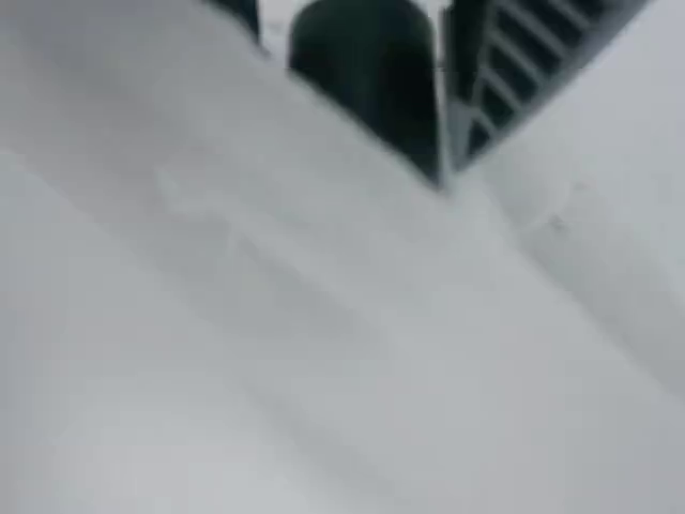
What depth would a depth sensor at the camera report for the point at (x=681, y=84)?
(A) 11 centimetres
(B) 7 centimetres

(A)

